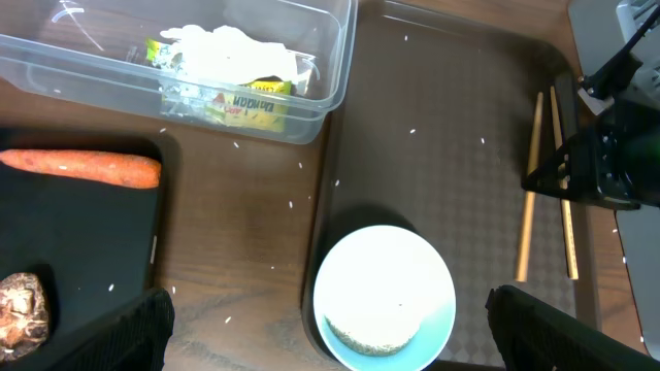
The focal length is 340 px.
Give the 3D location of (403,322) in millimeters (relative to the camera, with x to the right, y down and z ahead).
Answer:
(64, 123, 301)

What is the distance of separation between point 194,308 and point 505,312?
270 millimetres

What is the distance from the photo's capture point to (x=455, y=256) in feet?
1.12

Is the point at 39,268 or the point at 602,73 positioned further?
the point at 602,73

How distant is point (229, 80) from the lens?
1.027 ft

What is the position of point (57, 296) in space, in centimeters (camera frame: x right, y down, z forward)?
(-22.4, 9.0, 27.0)

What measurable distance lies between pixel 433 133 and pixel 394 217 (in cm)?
11.1

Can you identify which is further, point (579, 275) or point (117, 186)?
point (579, 275)

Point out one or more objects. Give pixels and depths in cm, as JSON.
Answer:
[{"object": "carrot", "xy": [79, 168], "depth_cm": 28.4}, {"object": "wrapper", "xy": [245, 103], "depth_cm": 27.5}]

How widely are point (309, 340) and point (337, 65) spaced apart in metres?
0.24

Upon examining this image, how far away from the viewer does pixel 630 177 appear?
266mm

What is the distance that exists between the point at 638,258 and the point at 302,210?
14.67 inches

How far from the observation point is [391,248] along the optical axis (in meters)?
0.30

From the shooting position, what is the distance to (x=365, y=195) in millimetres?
343

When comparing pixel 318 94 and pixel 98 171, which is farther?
pixel 318 94

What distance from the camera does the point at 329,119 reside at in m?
0.36

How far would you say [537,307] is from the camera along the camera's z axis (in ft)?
0.25

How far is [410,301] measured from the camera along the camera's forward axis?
0.998 feet
